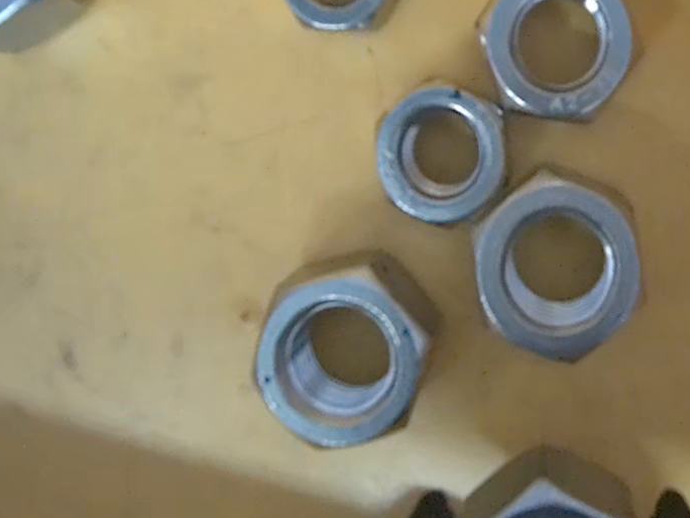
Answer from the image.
distance from camera to the surface at column 61, row 517: 13.4 centimetres
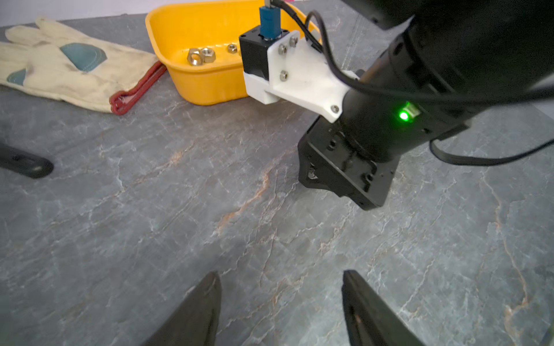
distance from camera to the surface at column 78, row 185: 21.0 centimetres
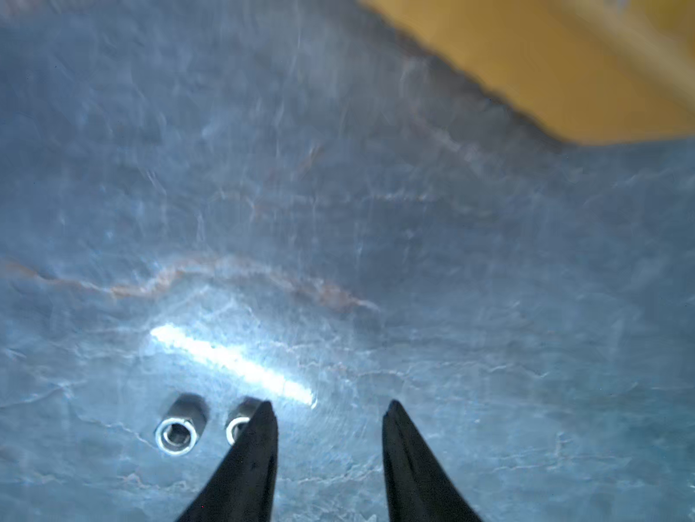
distance from camera to the surface at column 18, row 285: 11.7 centimetres
